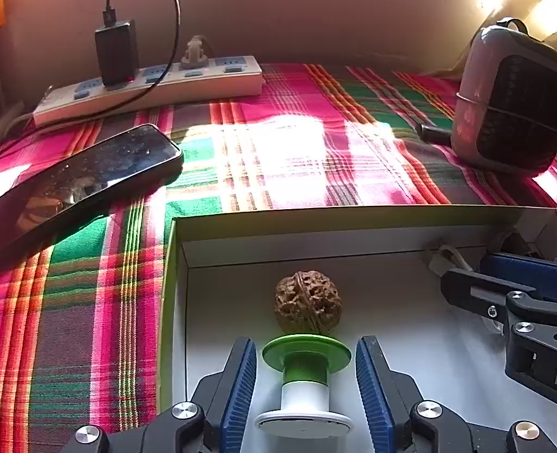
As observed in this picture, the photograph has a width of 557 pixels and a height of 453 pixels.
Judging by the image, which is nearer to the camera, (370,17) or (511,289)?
(511,289)

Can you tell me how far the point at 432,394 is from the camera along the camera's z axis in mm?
122

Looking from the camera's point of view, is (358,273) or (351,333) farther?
(358,273)

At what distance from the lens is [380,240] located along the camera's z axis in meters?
0.170

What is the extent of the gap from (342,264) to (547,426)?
0.143 meters

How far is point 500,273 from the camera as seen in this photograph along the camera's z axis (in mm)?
153

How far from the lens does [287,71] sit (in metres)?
0.401

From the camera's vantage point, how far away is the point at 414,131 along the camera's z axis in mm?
302

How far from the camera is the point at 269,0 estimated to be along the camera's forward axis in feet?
1.317

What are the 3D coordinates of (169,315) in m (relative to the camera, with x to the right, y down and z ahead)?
(-0.042, 0.033, 0.119)

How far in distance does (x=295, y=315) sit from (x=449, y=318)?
0.274 ft

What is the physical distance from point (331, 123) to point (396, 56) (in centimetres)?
30.3

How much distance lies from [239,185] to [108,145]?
119 mm

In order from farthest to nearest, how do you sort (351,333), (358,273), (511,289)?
(358,273) > (351,333) > (511,289)

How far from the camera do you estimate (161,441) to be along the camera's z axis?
0.061 metres

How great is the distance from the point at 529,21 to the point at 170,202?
1.989ft

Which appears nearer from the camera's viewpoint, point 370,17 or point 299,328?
point 299,328

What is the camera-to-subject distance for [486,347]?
0.137m

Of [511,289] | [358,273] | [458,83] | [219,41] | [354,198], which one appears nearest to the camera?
[511,289]

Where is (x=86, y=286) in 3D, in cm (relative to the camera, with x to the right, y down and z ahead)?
(-10.4, 3.0, 15.7)

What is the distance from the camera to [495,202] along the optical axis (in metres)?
0.228

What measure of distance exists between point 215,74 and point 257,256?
23.2 centimetres

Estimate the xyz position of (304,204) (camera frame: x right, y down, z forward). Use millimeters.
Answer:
(16, -14, 206)
